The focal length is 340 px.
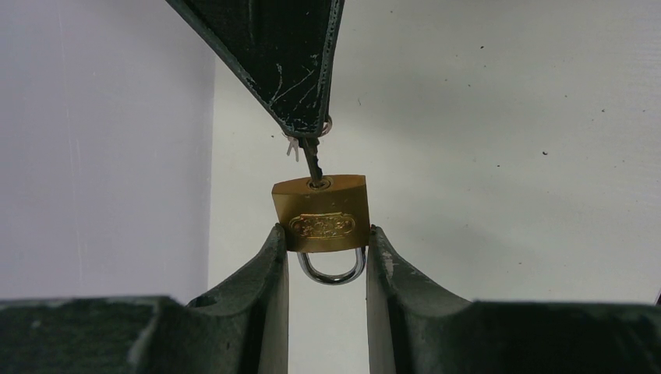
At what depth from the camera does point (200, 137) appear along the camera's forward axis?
71.2cm

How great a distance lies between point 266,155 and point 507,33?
393mm

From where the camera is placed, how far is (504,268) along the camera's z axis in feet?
1.018

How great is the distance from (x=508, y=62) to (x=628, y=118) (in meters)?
0.099

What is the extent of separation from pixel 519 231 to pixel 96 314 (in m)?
0.326

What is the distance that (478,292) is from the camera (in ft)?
1.084

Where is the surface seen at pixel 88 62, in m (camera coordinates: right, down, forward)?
(-0.413, -0.210, 0.556)

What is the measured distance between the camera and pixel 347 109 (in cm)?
42.9

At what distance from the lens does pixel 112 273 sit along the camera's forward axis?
67.0 centimetres

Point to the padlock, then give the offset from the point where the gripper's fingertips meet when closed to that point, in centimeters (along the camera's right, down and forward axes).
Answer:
(319, 211), offset (-0.4, -1.0, -2.1)

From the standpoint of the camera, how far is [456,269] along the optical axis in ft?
1.130

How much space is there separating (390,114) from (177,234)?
0.575 meters

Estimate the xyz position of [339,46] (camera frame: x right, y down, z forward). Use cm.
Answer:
(0.5, -18.1, 42.9)

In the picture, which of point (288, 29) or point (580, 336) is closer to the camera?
point (580, 336)

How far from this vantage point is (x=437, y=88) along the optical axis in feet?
1.114

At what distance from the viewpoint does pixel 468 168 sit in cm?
32.5

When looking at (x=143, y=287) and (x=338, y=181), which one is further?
(x=143, y=287)

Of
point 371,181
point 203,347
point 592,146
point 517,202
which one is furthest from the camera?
point 371,181
